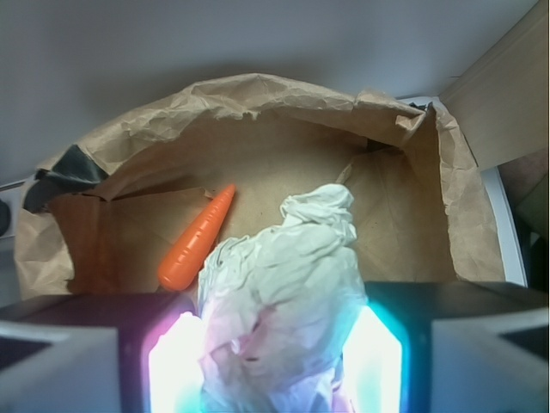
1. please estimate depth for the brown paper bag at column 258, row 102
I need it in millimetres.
154
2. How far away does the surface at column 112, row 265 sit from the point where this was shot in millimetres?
239
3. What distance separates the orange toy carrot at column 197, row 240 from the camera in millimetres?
225
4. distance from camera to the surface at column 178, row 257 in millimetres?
222
